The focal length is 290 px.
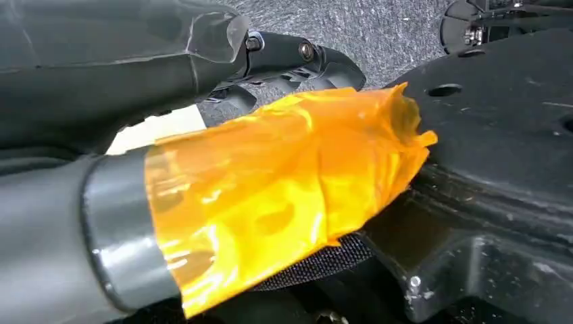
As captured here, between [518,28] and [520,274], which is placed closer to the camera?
[520,274]

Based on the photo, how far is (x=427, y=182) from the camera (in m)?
0.07

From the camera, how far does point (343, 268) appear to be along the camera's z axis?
0.09 meters

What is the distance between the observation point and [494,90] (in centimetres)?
8.5

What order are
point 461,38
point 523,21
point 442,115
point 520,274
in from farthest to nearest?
point 461,38, point 523,21, point 442,115, point 520,274

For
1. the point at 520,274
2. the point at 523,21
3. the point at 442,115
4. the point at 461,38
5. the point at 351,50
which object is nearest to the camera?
the point at 520,274

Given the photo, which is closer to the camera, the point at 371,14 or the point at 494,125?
the point at 494,125

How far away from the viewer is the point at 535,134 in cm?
6.5

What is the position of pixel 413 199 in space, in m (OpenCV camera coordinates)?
(0.030, 0.008, 0.072)

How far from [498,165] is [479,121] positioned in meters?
0.02

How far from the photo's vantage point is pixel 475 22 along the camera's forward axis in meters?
0.51

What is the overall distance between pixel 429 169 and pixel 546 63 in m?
0.06

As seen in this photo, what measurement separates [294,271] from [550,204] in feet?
0.20

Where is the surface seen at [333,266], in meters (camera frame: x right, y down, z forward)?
(0.012, 0.029, 0.084)

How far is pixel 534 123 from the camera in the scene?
0.07 metres

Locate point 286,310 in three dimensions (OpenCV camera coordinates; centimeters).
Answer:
(-0.2, 4.1, 8.3)

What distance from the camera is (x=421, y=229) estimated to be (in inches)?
2.59

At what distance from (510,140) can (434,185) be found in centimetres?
1.9

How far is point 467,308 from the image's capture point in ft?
0.26

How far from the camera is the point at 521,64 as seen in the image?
0.09m

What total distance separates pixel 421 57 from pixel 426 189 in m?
0.70

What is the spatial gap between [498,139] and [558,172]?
0.01 m

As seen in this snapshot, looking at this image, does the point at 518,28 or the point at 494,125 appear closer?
the point at 494,125
